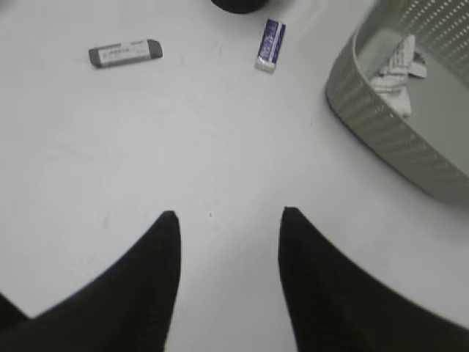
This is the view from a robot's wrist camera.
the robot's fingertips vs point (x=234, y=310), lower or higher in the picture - higher
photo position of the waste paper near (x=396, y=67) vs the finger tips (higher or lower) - higher
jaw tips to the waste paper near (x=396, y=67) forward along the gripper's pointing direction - 25.0 centimeters
